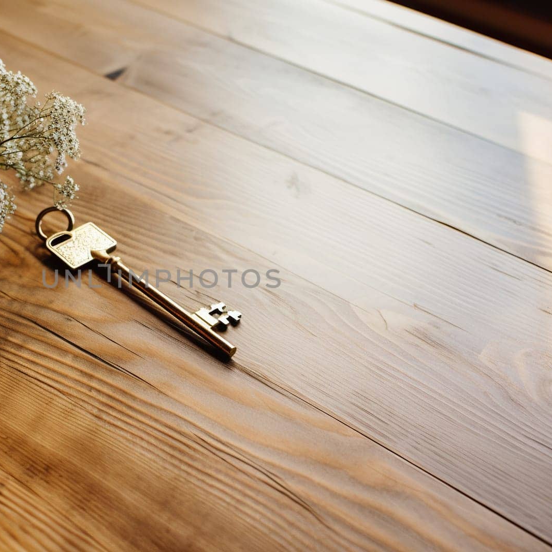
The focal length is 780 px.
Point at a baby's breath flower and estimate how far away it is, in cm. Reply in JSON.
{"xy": [17, 122], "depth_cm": 31.2}
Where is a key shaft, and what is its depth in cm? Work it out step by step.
Pixel: (166, 303)
Edges: (93, 251), (232, 352)
Span in pixels = √((232 - 93)² + (352 - 251)²) = 172 px
Real span ≈ 6.8 cm
Depth = focal length · real span / span in pixels = 780 · 6.8 / 172 = 30.8 cm
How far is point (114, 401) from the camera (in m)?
0.29
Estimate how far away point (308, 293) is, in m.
0.32
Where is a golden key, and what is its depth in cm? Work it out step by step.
Pixel: (101, 252)
Edges: (36, 217), (236, 348)
Span in pixels = √((236 - 36)² + (348 - 217)²) = 239 px
Real span ≈ 10.0 cm
Depth = focal length · real span / span in pixels = 780 · 10.0 / 239 = 32.6 cm
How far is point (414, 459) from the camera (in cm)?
27.6
